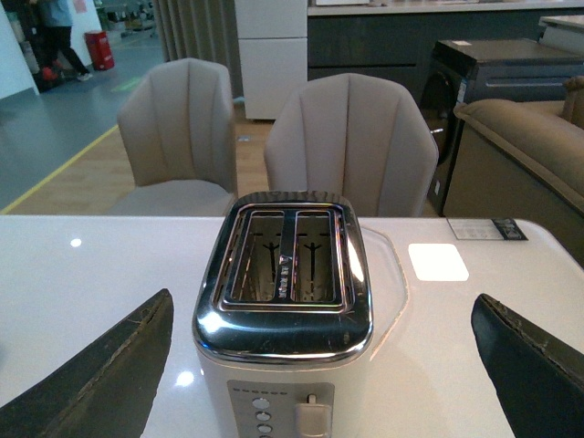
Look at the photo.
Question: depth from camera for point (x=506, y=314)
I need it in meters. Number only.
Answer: 0.088

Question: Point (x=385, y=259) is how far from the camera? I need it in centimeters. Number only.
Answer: 65.5

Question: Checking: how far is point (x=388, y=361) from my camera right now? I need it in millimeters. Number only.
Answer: 477

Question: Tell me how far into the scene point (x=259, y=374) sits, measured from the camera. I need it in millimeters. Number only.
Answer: 273

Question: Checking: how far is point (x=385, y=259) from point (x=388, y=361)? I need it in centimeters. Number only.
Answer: 21.7

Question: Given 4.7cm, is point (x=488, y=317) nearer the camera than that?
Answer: no

